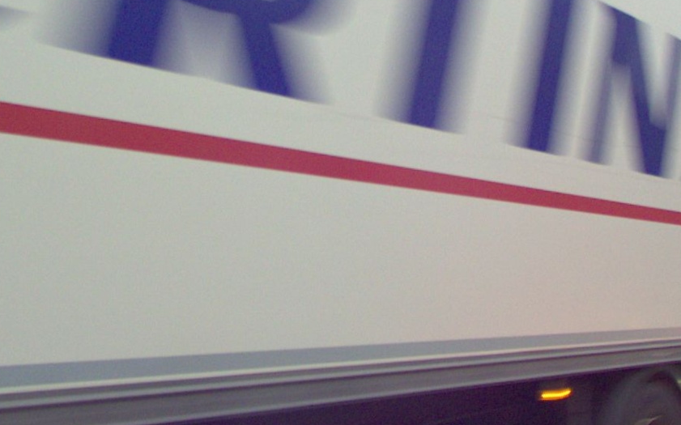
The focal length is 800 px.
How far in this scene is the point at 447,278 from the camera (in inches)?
121

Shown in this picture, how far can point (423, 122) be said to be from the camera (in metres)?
3.00

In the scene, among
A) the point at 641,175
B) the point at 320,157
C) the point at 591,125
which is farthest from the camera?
the point at 641,175

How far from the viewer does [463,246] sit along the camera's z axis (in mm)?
3128

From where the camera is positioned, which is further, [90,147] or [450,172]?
[450,172]

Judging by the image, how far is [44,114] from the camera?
1.97 metres

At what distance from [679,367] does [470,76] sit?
99.7 inches

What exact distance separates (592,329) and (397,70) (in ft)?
5.15

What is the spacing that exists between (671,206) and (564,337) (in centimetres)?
131

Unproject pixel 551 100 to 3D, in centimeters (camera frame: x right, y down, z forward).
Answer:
(91, -46, 357)

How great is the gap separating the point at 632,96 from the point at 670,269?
0.93 meters

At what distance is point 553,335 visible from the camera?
337cm

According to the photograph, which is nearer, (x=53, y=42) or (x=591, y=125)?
(x=53, y=42)

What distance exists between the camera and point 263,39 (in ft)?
8.10

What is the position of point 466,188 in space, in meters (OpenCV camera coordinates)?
(0.49, -0.09, 3.16)

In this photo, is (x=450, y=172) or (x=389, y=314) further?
(x=450, y=172)

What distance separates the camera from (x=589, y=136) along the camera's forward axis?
12.4 feet

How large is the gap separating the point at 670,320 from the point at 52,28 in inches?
130

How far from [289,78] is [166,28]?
1.49 feet

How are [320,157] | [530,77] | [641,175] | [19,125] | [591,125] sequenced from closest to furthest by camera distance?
1. [19,125]
2. [320,157]
3. [530,77]
4. [591,125]
5. [641,175]

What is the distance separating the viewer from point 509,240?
11.0 ft

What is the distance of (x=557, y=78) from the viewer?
3.60m

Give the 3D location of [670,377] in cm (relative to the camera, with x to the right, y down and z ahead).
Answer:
(198, 96, 487)
